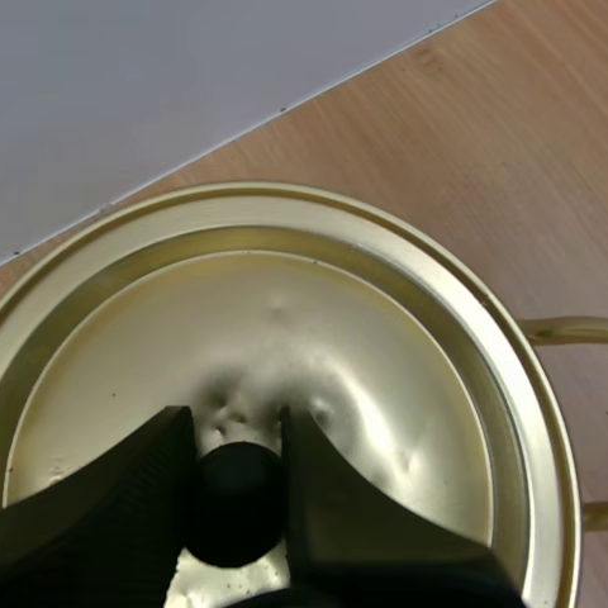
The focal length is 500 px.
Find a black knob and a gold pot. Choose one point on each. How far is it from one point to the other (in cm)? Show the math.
Black knob: pixel (236, 507), depth ≈ 11.0 cm
Gold pot: pixel (537, 437), depth ≈ 12.7 cm
Gap in the image plane ≈ 7.7 cm
Depth gap = 12.7 − 11.0 = 1.7 cm
Straight-line distance = √(gap in the image plane² + depth gap²) = √(7.7² + 1.7²) = 7.9 cm
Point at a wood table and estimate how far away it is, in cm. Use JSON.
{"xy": [585, 152], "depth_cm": 22.0}
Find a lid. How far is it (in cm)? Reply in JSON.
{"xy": [383, 367], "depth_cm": 13.5}
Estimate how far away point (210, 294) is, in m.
0.142
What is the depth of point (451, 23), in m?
0.235
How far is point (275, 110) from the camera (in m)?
0.228
